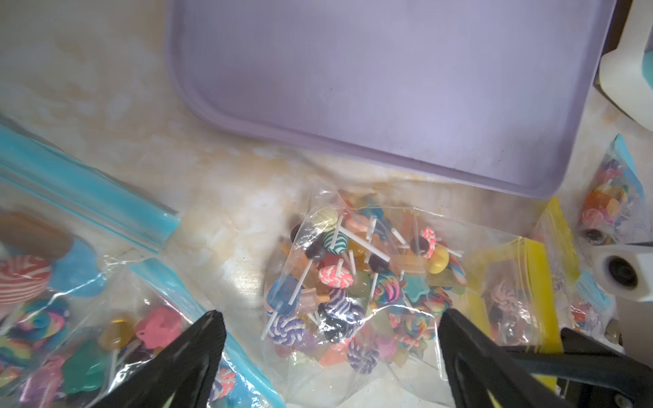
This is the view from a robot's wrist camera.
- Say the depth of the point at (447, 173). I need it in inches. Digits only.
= 8.0
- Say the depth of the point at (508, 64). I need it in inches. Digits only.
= 8.0
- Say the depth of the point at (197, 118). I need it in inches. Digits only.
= 5.2
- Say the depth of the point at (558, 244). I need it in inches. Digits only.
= 11.6
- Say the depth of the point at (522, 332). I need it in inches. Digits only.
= 6.6
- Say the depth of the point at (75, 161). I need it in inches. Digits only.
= 4.6
